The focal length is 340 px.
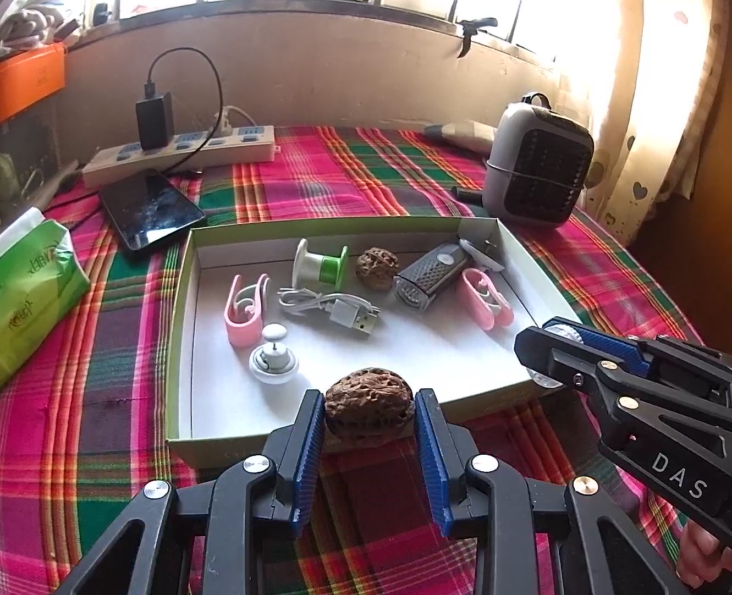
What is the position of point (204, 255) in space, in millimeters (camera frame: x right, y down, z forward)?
(-112, -30, 217)

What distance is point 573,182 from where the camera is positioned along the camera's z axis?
303 millimetres

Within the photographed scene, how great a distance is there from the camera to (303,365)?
0.602 feet

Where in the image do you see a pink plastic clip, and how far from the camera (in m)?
[246,310], 0.184 m

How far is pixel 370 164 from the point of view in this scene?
1.324 feet

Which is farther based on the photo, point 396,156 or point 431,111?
point 431,111

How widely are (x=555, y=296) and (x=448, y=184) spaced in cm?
23.2

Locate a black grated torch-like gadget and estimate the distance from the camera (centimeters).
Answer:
(430,276), 21.8 centimeters

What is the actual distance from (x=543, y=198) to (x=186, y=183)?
0.38m

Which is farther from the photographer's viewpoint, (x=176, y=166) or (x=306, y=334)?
(x=176, y=166)

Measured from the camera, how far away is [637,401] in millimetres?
77

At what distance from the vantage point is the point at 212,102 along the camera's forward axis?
0.43 m

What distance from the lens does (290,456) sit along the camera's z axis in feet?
0.26

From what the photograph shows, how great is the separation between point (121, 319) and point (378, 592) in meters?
0.22

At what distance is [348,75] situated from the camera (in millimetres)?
473

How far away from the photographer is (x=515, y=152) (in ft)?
0.93

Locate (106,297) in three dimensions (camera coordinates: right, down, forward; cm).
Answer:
(-18.8, -0.3, 19.4)

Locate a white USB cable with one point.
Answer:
(331,308)

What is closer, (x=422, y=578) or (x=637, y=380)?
(x=637, y=380)

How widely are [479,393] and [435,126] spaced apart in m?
0.49
